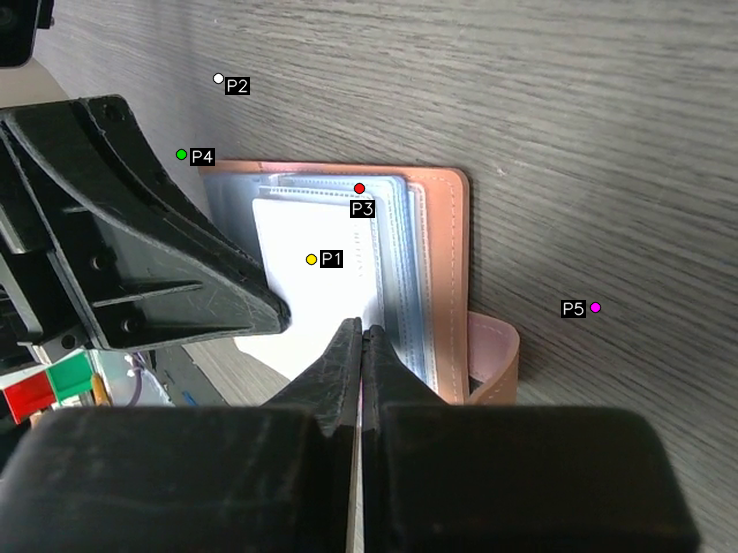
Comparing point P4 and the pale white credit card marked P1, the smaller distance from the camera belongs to the pale white credit card marked P1.
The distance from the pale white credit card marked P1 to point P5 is 93 millimeters.
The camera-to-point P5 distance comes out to 102 millimeters.
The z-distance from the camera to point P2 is 196 millimeters.
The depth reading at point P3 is 136 millimeters.
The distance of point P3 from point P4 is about 160 millimeters.
